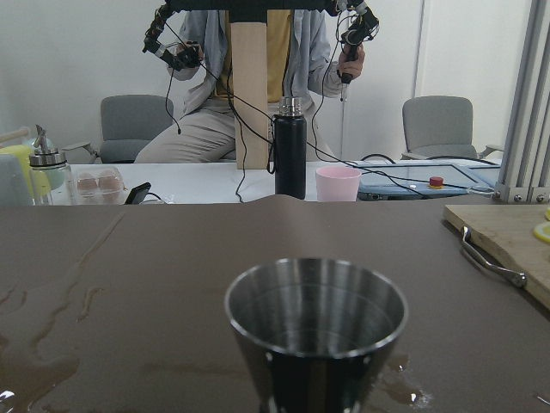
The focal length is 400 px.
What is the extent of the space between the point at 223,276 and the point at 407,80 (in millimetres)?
2364

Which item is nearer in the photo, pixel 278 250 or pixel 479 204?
pixel 278 250

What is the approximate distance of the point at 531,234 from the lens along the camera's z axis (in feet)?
1.407

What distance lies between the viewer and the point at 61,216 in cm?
54.1

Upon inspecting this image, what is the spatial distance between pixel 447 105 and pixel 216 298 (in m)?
2.049

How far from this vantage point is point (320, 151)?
4.646 feet

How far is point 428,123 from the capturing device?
2057 mm

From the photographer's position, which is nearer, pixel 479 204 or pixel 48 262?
pixel 48 262

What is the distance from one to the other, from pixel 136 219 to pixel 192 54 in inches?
44.32

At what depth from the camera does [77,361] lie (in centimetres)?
27.8

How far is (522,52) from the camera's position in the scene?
0.520 m

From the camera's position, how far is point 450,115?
2086mm

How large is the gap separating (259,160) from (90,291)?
85.0 centimetres

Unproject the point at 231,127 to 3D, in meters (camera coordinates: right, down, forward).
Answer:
(-0.166, -0.305, 1.509)

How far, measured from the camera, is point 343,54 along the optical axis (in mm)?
1318

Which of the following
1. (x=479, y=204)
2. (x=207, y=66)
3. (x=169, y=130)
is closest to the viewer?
(x=479, y=204)

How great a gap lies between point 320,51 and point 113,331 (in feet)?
4.847

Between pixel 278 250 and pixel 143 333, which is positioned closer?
pixel 143 333

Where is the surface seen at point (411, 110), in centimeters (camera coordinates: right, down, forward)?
(68.0, -49.2, 200.3)

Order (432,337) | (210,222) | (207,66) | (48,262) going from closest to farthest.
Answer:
(432,337) < (48,262) < (210,222) < (207,66)

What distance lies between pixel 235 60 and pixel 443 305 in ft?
3.028

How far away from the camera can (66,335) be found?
0.304 meters

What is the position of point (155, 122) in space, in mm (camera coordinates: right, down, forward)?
(-677, -488, 2266)
